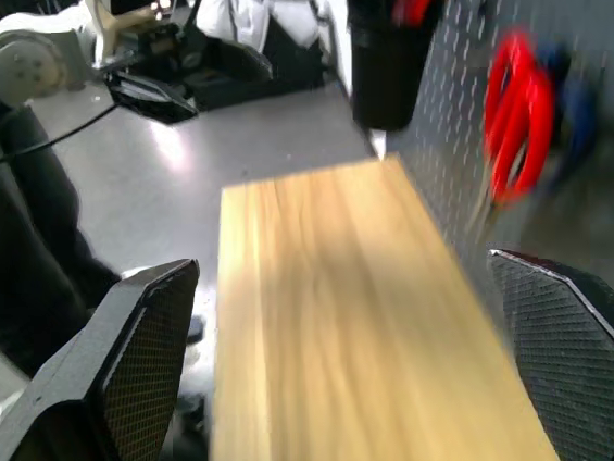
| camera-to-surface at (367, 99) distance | 0.41 meters |
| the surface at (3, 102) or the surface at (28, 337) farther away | The surface at (28, 337) |
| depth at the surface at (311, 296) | 0.51 meters |
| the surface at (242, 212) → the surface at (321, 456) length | 0.38 meters |
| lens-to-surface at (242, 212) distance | 0.65 meters |
